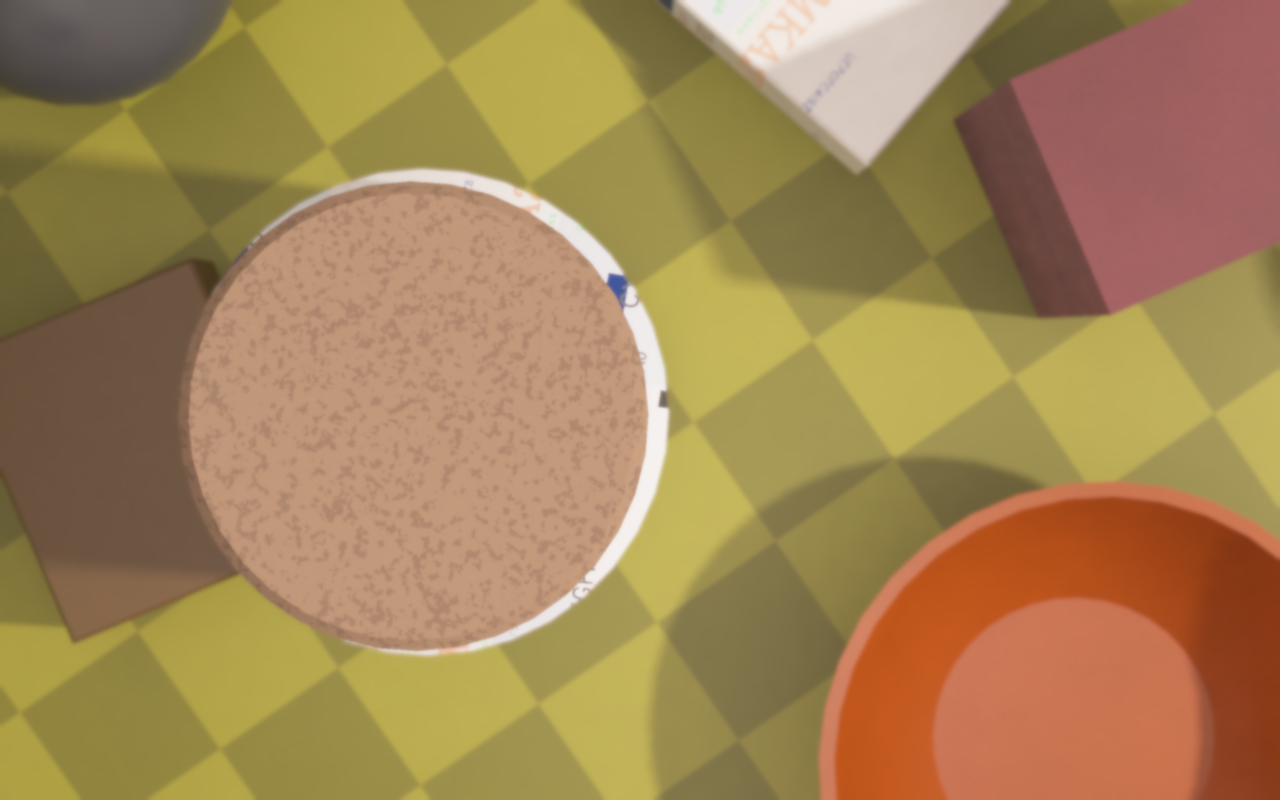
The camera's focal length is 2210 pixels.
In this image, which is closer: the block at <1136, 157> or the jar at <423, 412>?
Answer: the jar
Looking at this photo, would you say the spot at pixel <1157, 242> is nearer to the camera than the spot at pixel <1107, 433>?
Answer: yes
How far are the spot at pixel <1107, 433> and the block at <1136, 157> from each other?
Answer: 9.0 centimeters
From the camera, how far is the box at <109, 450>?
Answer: 44.5 centimeters
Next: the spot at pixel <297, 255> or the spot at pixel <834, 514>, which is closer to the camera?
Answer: the spot at pixel <297, 255>
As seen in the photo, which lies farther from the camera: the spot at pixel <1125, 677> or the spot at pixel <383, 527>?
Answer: the spot at pixel <1125, 677>
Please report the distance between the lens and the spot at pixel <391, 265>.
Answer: 33.8 centimeters
